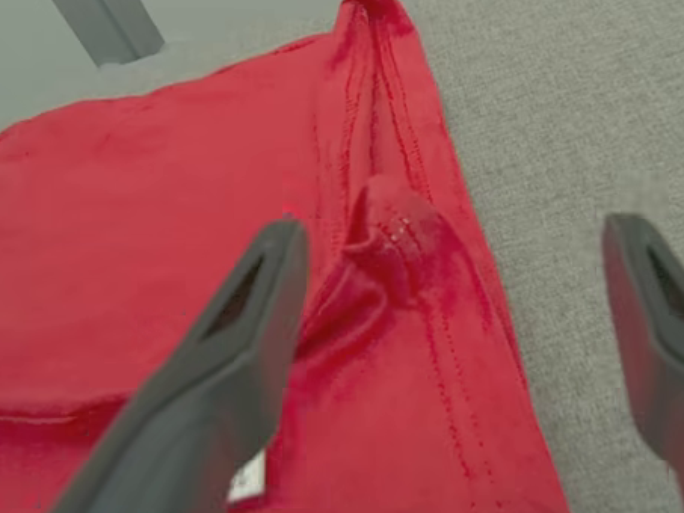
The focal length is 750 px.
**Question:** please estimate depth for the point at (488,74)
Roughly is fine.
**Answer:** Roughly 266 millimeters

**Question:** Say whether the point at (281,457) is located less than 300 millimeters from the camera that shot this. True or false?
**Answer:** True

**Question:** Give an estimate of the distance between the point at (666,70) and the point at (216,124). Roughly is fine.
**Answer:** Roughly 171 millimeters

